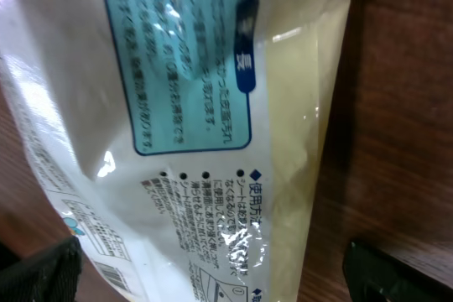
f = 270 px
depth from camera for the packet located at 168,92
Use centimeters. Roughly is fine. Digits only.
7
left or right to line up w/ the packet located at 168,92?
left
Up or down in the image to point at the packet located at 168,92?
up
